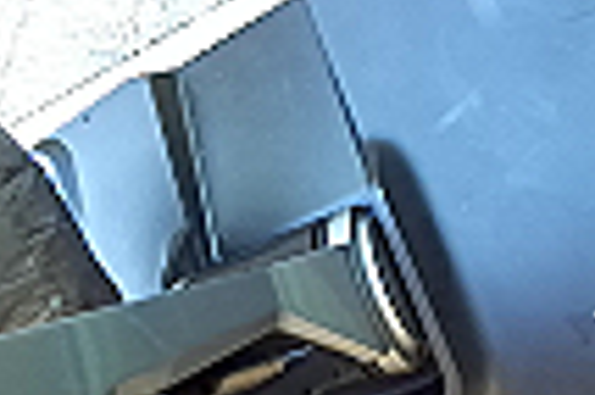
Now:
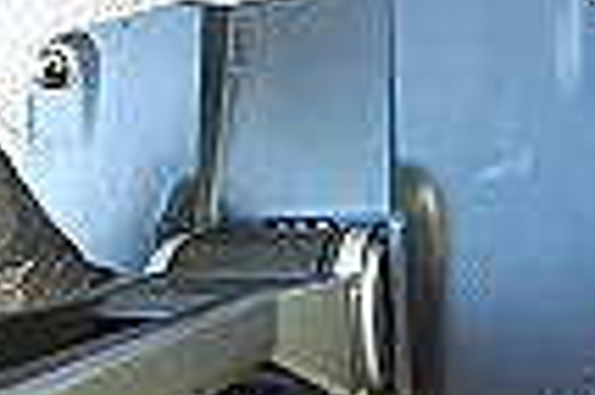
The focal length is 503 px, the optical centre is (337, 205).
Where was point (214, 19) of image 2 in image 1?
[161, 85]
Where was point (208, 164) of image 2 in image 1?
[197, 212]
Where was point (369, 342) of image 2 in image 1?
[385, 305]
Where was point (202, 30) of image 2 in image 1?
[154, 97]
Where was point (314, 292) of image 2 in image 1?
[306, 259]
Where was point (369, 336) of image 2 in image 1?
[383, 300]
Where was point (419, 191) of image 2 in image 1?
[390, 161]
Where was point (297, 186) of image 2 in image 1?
[282, 202]
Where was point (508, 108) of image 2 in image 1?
[443, 58]
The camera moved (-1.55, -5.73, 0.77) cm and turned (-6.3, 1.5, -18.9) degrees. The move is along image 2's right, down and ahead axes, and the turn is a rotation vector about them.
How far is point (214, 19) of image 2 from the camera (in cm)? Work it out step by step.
Same point in image 1: (161, 85)
Lens distortion: small
With the camera's turn undone = (161, 85) rotated by (6.3, -1.5, 18.9) degrees = (199, -32)
Disparity in y = -32 - 19 = -51 px
Pixels from centre = -32 - 205 = -237 px
Depth = (focal length * move down - pixels from centre * move ahead) / disparity = (503 * (-5.73) - (-237) * 0.77) / (-51) = (-2882.19 - (-182.49)) / (-51) = -2699.7 / (-51) = 52.9 cm
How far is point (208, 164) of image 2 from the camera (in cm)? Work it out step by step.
Same point in image 1: (197, 212)
Lens distortion: small
With the camera's turn undone = (197, 212) rotated by (6.3, -1.5, 18.9) degrees = (196, 109)
Disparity in y = 109 - 164 = -55 px
Pixels from centre = 109 - 205 = -96 px
Depth = (focal length * move down - pixels from centre * move ahead) / disparity = (503 * (-5.73) - (-96) * 0.77) / (-55) = (-2882.19 - (-73.92)) / (-55) = -2808.27 / (-55) = 51.1 cm
